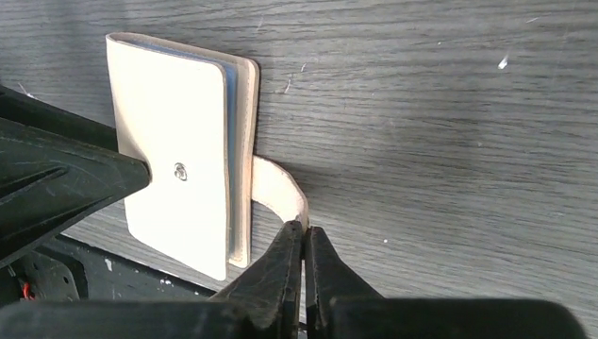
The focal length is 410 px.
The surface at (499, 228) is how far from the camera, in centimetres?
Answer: around 13.8cm
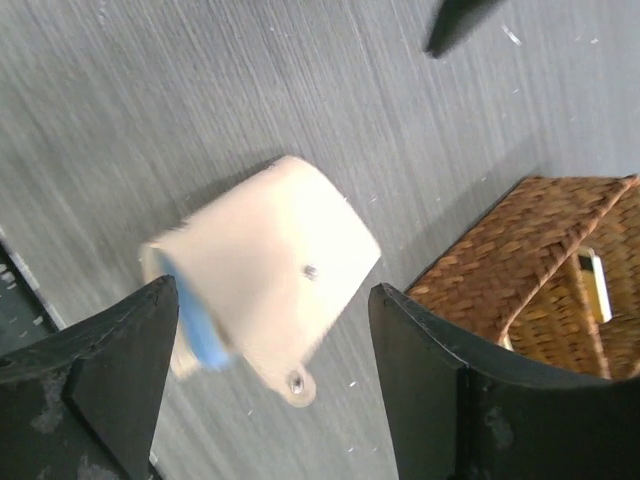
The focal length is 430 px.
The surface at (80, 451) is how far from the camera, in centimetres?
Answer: around 7.5cm
